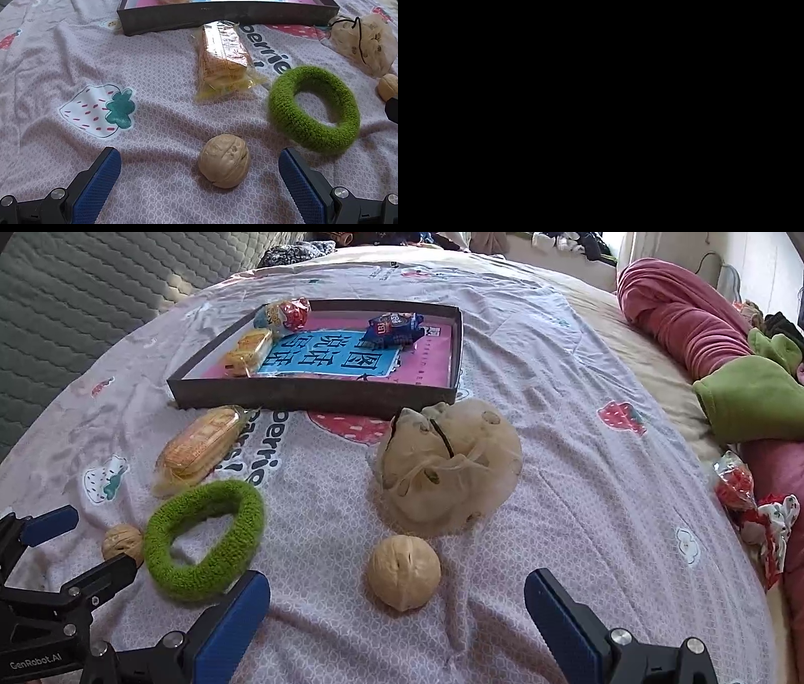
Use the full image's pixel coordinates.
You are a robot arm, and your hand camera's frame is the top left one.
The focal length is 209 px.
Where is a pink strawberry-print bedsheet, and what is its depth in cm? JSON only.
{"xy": [36, 69], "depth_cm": 19.0}
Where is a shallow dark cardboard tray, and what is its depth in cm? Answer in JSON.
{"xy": [228, 16], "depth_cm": 23.8}
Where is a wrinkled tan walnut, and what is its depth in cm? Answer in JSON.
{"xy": [224, 165], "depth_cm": 11.1}
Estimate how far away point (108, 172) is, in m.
0.096
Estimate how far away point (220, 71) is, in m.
0.159
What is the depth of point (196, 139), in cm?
13.9
